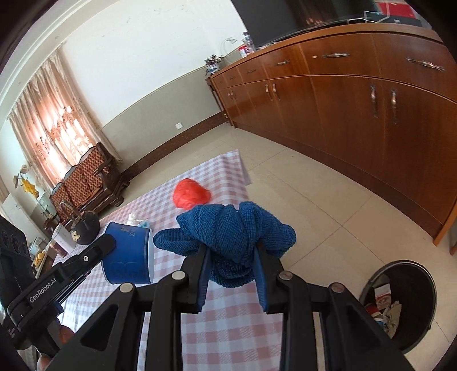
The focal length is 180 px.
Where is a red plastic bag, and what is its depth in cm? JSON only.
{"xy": [189, 193], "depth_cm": 31.9}
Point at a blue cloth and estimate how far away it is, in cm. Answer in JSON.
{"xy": [232, 232], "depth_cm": 10.4}
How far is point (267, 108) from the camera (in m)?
1.192
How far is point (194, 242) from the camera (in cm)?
11.8
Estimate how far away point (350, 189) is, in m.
0.755
